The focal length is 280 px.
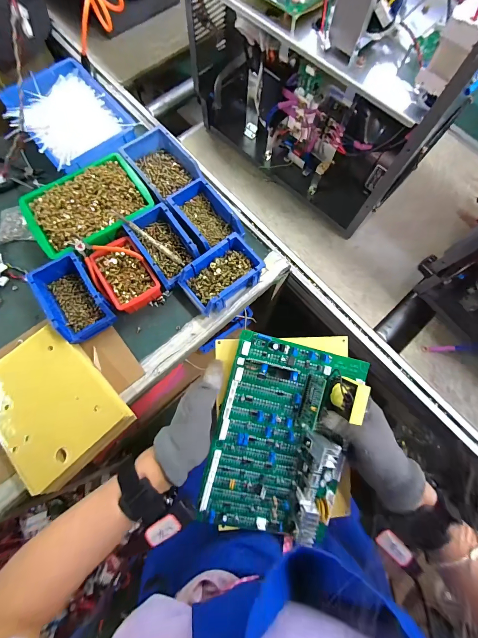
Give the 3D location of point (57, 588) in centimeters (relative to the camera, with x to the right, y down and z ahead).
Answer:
(-17.6, 26.1, 27.3)

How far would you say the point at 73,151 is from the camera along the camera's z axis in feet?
2.177

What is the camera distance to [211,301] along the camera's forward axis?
1.812 feet

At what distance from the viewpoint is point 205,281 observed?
60.1cm

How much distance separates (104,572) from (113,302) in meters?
0.958

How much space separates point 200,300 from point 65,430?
1.117 feet

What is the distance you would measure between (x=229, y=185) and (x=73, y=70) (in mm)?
476

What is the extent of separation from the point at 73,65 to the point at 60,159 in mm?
284

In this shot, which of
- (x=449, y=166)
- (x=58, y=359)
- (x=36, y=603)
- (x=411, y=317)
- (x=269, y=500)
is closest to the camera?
(x=36, y=603)

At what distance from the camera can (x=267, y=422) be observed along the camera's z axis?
0.356 m

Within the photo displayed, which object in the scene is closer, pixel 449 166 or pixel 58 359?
pixel 58 359

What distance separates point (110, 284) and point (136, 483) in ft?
1.344

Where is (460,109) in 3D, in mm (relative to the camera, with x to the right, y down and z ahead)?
(424, -401, 540)

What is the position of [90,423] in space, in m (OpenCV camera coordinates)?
(-0.267, 0.189, 0.509)

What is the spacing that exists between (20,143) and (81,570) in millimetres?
849

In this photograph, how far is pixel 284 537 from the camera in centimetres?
36.2

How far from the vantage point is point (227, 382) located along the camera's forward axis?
1.160ft

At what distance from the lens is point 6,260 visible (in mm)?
639

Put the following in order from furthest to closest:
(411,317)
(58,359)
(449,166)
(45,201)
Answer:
(449,166) → (411,317) → (45,201) → (58,359)

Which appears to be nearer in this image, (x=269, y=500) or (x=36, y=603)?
(x=36, y=603)

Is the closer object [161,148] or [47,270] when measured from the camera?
[47,270]

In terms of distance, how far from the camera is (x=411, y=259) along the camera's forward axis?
0.674 m

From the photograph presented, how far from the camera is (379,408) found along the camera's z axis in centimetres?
36.2
